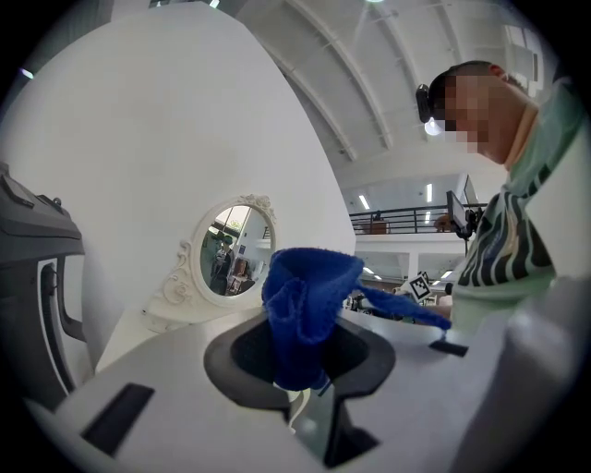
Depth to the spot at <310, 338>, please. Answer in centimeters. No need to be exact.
~8 centimeters
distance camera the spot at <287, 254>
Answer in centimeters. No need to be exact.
~10 centimeters
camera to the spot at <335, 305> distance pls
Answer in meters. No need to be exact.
~0.08 meters
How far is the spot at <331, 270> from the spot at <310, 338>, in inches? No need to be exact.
~2 inches
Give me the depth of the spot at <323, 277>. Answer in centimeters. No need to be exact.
~9 centimeters
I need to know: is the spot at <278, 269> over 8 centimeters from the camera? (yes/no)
yes
